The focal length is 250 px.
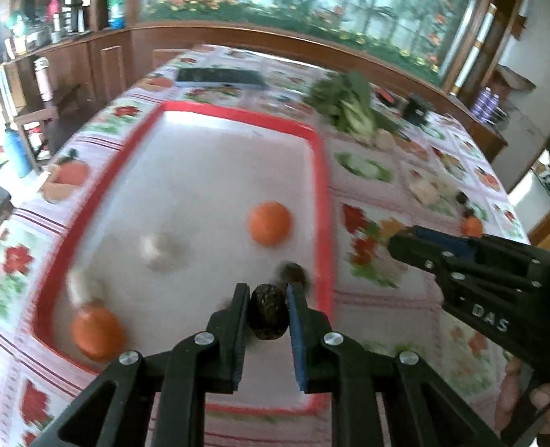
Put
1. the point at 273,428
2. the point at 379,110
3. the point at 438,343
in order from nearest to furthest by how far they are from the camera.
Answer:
the point at 273,428 < the point at 438,343 < the point at 379,110

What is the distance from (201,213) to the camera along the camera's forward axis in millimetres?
216

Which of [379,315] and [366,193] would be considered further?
[366,193]

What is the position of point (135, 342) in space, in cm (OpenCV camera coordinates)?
(-9.6, 8.2, 13.8)

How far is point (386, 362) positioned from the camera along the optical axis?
2.70 inches

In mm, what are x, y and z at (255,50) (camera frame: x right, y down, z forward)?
(-88, -844, 1007)

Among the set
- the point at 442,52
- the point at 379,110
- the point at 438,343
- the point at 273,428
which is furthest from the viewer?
the point at 442,52

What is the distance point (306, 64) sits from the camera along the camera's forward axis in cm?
53.3

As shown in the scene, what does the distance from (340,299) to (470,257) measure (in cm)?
11.1

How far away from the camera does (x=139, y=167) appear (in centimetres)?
23.2

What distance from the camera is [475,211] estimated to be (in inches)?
13.39

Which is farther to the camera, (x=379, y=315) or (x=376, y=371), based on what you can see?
(x=379, y=315)

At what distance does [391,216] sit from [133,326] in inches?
10.99

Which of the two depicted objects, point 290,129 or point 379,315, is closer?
point 379,315

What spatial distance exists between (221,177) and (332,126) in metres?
0.215

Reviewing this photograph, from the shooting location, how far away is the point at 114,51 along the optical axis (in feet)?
2.848

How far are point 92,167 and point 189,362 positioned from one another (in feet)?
0.829

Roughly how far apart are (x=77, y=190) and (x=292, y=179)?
0.231 m

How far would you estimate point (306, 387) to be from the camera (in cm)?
6.5

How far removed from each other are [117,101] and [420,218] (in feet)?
1.531

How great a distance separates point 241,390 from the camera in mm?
138

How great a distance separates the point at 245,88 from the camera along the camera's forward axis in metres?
0.392

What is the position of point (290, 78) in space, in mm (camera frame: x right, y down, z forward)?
(33, -303, 459)
